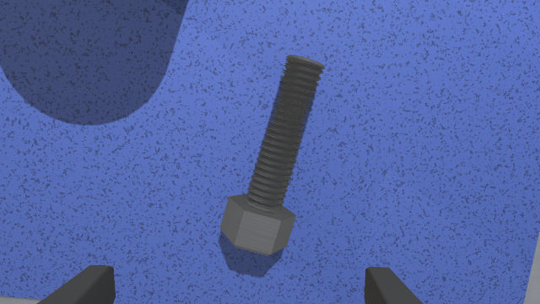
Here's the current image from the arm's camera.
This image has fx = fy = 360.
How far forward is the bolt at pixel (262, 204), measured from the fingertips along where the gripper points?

0.071 m.

